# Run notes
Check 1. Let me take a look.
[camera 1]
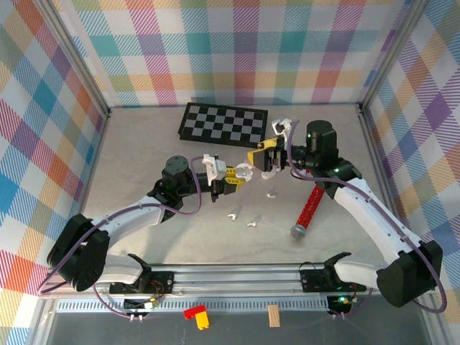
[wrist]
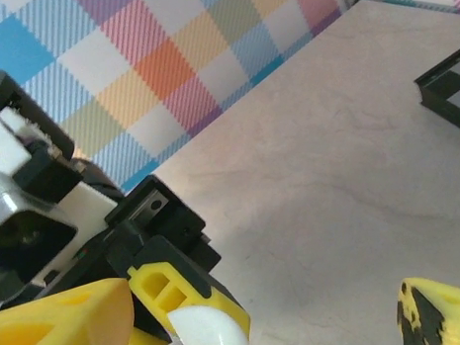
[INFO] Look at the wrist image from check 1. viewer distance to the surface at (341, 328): 0.386 m
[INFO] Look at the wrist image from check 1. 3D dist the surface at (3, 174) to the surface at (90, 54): 0.583 m
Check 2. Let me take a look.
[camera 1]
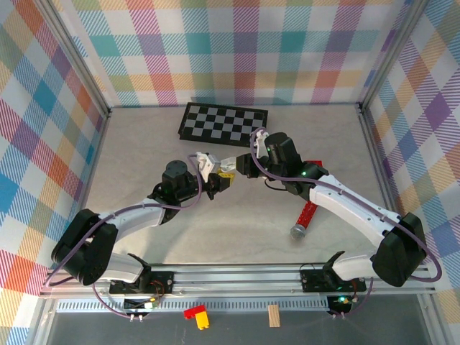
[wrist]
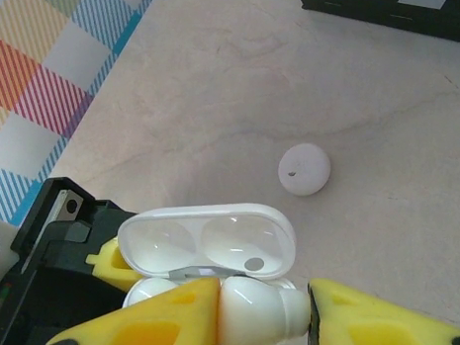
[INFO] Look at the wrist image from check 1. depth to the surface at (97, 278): 0.191 m
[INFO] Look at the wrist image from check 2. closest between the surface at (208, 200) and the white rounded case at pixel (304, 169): the white rounded case at pixel (304, 169)
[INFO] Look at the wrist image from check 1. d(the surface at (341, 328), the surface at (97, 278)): 0.282 m
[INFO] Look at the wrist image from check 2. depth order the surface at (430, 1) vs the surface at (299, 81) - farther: the surface at (299, 81)
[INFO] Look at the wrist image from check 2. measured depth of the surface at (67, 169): 0.609 m
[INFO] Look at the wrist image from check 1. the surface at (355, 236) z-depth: 0.441 m
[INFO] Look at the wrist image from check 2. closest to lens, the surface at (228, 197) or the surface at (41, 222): the surface at (41, 222)
